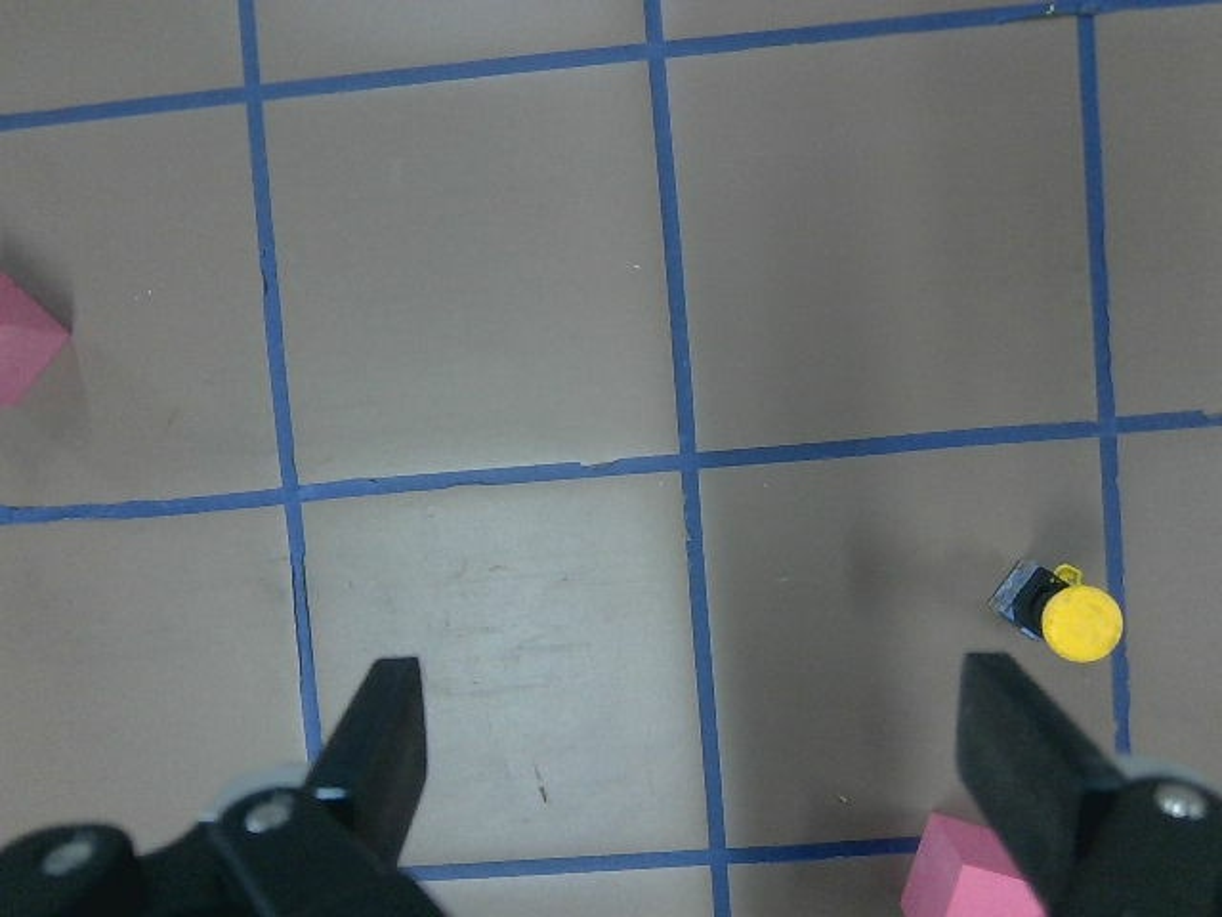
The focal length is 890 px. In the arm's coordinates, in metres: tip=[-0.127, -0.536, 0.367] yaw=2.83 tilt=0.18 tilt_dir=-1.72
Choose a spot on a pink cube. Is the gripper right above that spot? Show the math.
Pink cube: pixel (965, 877)
Going straight down, the gripper lands at: (679, 506)
Offset right in the image ~ 0.145 m
Offset up in the image ~ -0.191 m
Image right, in the arm's axes = (cos(yaw), sin(yaw)) = (cos(2.83), sin(2.83)) = (-0.952, 0.307)
Image up, in the arm's axes = (-sin(yaw), cos(yaw)) = (-0.307, -0.952)
Move = offset right * image right + offset up * image up = 0.145 * (-0.952, 0.307) + (-0.191) * (-0.307, -0.952) = (-0.079, 0.226) m
Target = tip + move = (-0.127, -0.536) + (-0.079, 0.226) = (-0.206, -0.310) m
Length of the move = sqrt((-0.079)**2 + 0.226**2) = 0.239 m
Lined up (within 0.02 m)? 0.239 >= 0.02, so no
